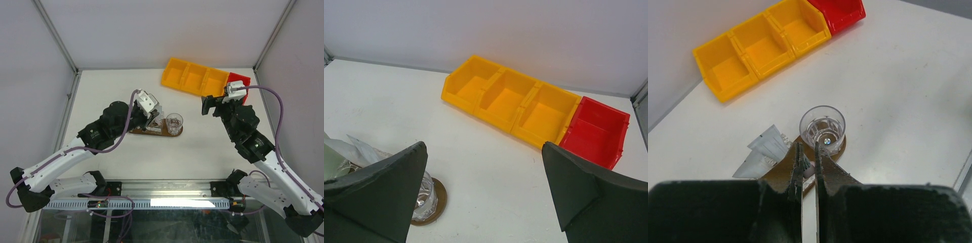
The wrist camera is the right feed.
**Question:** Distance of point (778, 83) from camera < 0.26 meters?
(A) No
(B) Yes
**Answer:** (A)

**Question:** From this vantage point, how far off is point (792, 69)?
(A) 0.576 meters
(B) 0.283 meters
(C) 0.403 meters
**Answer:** (A)

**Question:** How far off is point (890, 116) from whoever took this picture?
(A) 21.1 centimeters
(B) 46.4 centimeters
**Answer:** (B)

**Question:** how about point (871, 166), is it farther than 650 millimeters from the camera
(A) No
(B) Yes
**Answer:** (A)

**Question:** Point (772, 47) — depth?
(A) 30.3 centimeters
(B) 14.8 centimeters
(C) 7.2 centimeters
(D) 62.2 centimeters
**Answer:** (D)

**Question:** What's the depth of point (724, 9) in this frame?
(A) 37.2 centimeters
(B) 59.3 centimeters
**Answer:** (B)

